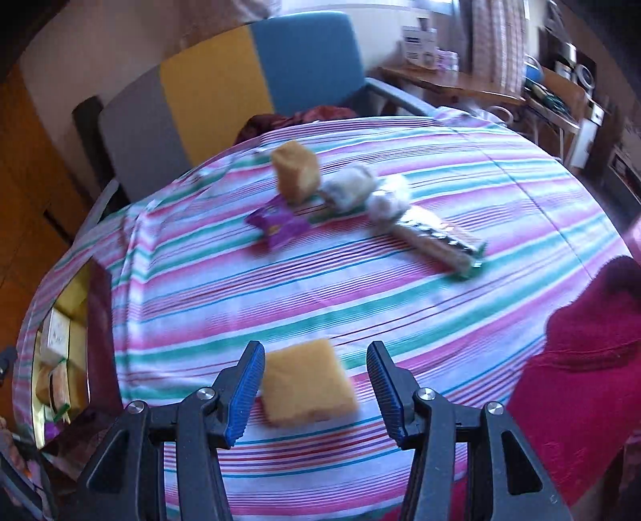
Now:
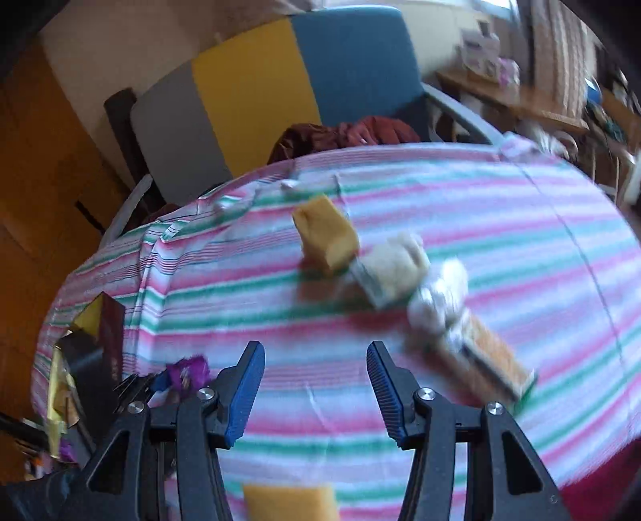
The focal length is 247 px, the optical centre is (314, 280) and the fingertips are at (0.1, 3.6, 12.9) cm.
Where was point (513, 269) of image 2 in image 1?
[447, 186]
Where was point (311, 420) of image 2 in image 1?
[304, 300]
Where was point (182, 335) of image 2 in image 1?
[173, 271]
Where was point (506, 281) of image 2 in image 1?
[443, 192]
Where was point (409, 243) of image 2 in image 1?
[362, 166]
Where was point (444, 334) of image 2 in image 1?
[399, 217]
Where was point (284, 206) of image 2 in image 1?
[257, 167]
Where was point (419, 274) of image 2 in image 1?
[372, 183]
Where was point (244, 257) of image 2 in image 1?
[227, 205]
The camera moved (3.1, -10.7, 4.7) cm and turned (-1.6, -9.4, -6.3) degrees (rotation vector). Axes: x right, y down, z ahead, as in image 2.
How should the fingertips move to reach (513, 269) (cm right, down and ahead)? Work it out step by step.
In image 1: (447, 186)
Lens distortion: too large to triangulate
Estimated depth ≈ 21.2 cm
Right of the camera ≈ 22.4 cm
Down from the camera ≈ -1.2 cm
Offset = (right, down, depth) − fingertips = (22.4, -1.2, 21.2) − (0.1, 3.6, 12.9) = (22.3, -4.8, 8.3) cm
Between the fingers? no
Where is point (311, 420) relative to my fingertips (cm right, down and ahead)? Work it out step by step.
In image 1: (304, 300)
Lens distortion: too large to triangulate
Estimated depth ≈ 19.1 cm
Right of the camera ≈ -0.2 cm
Down from the camera ≈ 12.3 cm
Offset = (right, down, depth) − fingertips = (-0.2, 12.3, 19.1) − (0.1, 3.6, 12.9) = (-0.3, 8.7, 6.2) cm
Between the fingers? no
